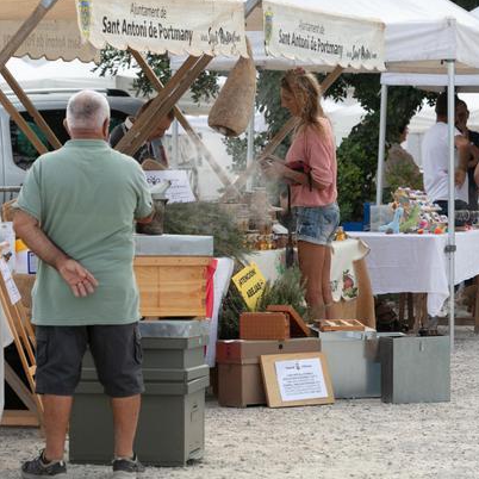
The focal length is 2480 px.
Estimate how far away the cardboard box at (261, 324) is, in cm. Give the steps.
Edge pixels: (239, 326), (290, 326)
Real span ~ 29.4 cm
Span in the image = 290 - 239 = 51 px
Distance from the camera = focal length * real span / span in the image = 2480 * 29.4 / 51 = 1429.6 cm
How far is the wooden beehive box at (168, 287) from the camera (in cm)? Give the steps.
Edge pixels: (134, 260), (212, 260)
Real span ~ 38.8 cm
Span in the image = 212 - 134 = 78 px
Distance from the camera = focal length * real span / span in the image = 2480 * 38.8 / 78 = 1233.6 cm
